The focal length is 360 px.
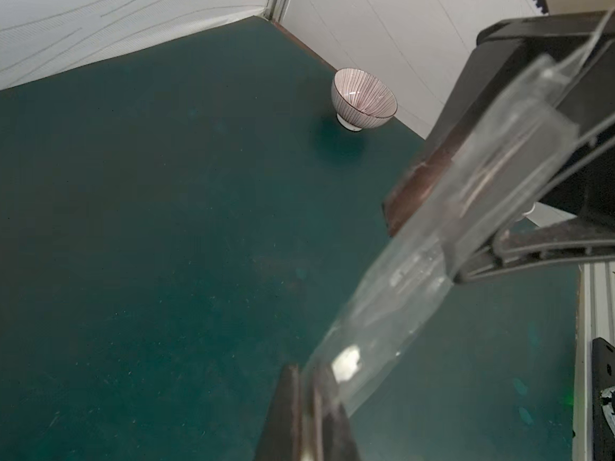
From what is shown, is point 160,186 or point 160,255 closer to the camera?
point 160,255

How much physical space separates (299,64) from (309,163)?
23.3 centimetres

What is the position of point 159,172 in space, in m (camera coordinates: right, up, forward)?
(-0.168, 0.063, 0.396)

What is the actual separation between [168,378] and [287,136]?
1.082 ft

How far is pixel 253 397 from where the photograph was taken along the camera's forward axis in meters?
0.319

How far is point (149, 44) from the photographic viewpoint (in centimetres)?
51.0

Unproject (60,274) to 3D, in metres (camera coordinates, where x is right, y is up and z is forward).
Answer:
(-0.212, -0.034, 0.307)

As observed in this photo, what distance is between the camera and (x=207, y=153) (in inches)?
17.17

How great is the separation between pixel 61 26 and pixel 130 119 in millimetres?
124

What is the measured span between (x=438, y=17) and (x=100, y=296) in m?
0.619

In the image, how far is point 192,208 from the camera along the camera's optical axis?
0.389 meters

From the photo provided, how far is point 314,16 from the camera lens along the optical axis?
0.685 meters

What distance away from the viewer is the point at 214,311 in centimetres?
34.3

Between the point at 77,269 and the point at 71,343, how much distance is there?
0.060m

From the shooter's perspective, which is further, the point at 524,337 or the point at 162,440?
the point at 524,337

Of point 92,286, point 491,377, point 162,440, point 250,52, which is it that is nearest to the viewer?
point 162,440

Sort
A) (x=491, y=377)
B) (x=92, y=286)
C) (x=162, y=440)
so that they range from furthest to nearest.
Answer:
(x=491, y=377) > (x=92, y=286) > (x=162, y=440)

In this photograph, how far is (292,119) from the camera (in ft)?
1.749

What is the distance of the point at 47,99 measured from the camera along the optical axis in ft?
1.273

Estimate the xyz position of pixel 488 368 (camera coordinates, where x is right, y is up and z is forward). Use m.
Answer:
(0.206, -0.145, 0.430)

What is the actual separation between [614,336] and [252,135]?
0.591 meters

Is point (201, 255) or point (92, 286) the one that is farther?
point (201, 255)

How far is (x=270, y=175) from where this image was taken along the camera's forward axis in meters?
0.457
